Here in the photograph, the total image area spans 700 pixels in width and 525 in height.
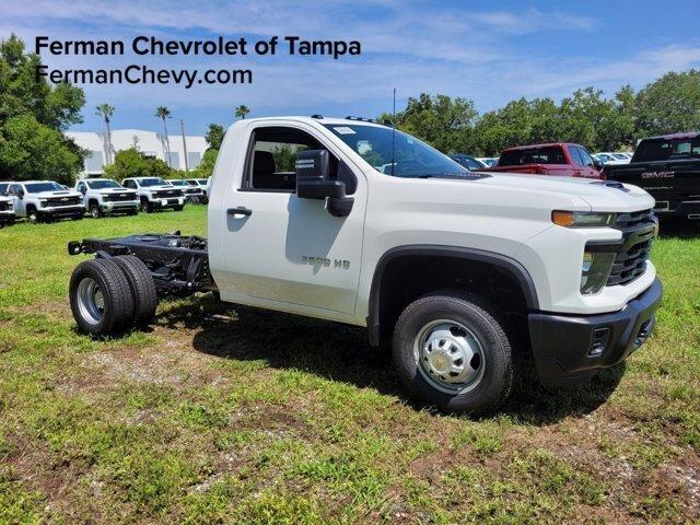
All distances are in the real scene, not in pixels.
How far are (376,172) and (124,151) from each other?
52465 mm

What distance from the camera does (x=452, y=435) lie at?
342 centimetres

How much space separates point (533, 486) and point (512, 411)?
864 mm

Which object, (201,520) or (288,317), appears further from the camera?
(288,317)

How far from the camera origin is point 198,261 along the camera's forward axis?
5406 millimetres

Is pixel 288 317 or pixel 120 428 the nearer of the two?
pixel 120 428

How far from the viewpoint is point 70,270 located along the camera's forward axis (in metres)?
9.39

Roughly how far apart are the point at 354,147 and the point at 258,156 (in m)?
1.04

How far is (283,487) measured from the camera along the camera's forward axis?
116 inches

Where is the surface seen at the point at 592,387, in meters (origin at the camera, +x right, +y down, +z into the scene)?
(1.74, 0.90, 4.07)

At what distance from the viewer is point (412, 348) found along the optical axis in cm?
378

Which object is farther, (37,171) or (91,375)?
(37,171)

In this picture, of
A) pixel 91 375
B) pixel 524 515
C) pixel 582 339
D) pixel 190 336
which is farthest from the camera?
pixel 190 336

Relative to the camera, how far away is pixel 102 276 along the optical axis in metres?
5.27

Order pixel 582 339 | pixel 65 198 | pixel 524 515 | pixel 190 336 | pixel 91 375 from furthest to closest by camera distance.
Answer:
pixel 65 198
pixel 190 336
pixel 91 375
pixel 582 339
pixel 524 515

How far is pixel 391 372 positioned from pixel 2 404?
283cm

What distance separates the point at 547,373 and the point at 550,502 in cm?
81

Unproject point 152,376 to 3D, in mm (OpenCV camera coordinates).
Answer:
(-1582, 916, 4559)

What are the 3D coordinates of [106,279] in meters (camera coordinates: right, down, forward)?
(-2.25, 0.16, 5.26)

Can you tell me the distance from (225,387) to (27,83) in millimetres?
43257

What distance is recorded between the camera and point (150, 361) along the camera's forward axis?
16.2 ft

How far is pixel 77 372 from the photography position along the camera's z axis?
4652mm

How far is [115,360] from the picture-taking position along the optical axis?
16.2 ft
